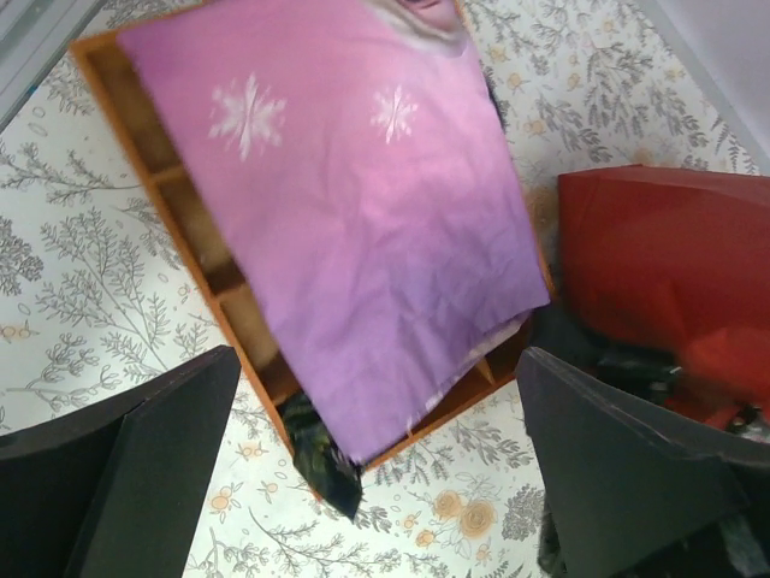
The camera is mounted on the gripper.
1. Would the purple cloth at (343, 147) remain out ahead of the end effector after it moves 70 millimetres forward?
Yes.
2. Gripper aimed at the purple cloth, within 13 millimetres?
No.
